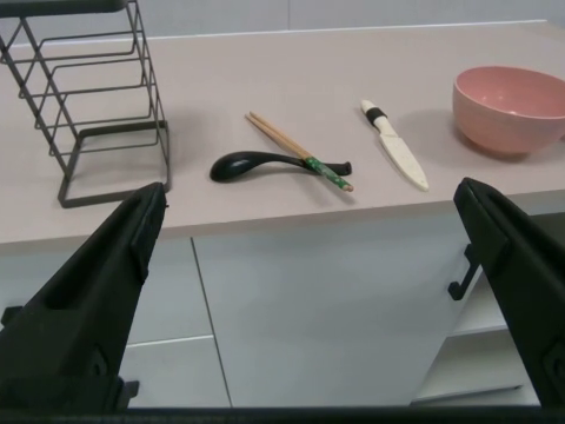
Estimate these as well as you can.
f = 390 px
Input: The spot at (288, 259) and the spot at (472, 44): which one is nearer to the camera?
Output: That would be the spot at (288, 259).
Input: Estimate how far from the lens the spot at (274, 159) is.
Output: About 43.9 cm.
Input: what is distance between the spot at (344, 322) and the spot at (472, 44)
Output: Looks like 64.9 cm.
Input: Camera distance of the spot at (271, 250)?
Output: The camera is 44.5 cm from the spot at (271, 250).
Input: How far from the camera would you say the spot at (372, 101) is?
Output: About 59.6 cm from the camera.
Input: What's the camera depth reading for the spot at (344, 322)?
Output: That's 58.4 cm.
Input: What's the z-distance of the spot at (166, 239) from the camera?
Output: Roughly 39.7 cm.
